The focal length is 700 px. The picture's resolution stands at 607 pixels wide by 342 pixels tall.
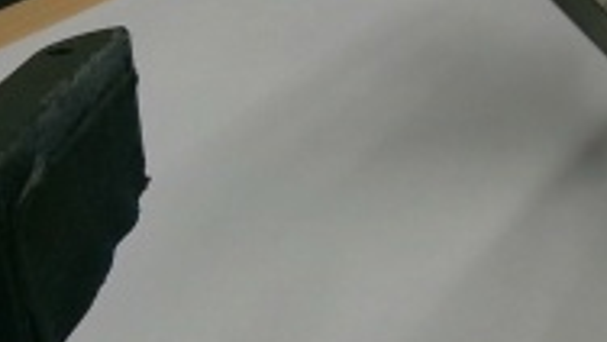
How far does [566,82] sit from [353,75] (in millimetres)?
117

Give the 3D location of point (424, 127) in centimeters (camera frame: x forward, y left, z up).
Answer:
(34.9, -6.1, 2.2)

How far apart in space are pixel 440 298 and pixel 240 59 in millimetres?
209

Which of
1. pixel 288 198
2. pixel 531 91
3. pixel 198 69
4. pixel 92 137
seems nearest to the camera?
pixel 92 137

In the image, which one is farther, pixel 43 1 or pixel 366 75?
pixel 43 1

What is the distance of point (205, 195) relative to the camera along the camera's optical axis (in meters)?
0.323

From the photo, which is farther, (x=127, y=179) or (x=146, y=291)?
(x=146, y=291)

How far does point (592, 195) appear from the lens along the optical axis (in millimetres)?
299

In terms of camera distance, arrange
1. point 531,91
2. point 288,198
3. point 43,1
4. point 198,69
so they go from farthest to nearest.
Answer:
point 43,1, point 198,69, point 531,91, point 288,198

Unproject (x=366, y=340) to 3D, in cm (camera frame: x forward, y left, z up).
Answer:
(25.3, -2.3, -5.9)

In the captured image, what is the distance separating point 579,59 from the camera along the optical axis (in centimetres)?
38.5

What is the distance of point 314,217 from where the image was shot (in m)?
0.305

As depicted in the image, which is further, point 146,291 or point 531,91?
point 531,91

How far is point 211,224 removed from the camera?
0.307 metres

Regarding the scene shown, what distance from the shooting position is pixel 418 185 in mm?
315

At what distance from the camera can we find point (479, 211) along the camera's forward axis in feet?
0.977

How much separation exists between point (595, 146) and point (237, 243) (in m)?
0.173

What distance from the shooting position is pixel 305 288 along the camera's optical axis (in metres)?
0.274

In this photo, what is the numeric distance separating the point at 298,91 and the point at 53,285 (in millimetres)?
305

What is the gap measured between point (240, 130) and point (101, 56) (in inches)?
10.32

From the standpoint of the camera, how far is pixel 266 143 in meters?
0.349

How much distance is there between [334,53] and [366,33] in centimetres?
3.0

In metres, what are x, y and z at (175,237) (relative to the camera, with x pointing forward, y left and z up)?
(0.303, 0.053, -0.027)
